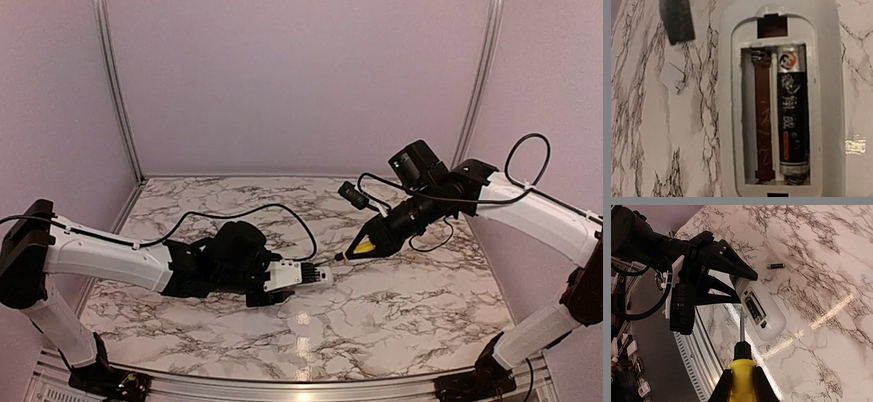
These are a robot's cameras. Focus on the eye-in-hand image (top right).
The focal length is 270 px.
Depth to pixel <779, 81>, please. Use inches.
3.3 in from the camera.

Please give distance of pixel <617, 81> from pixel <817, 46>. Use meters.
approx 0.451 m

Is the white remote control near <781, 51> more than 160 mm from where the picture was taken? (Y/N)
N.

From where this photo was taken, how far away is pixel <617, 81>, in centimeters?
Close to 45.5 cm.

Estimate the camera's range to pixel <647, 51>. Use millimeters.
I'd estimate 404 mm.

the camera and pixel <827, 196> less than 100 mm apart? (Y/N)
Y.

